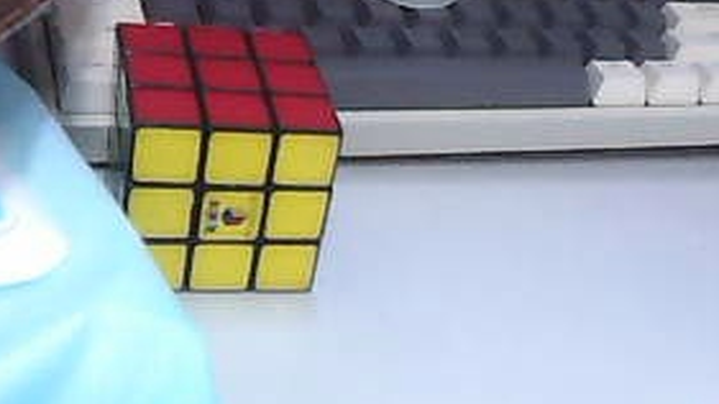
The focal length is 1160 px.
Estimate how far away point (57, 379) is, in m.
0.247
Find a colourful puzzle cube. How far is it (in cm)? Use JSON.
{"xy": [231, 126], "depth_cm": 29.7}
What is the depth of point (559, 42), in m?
0.430
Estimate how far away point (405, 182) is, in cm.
40.5
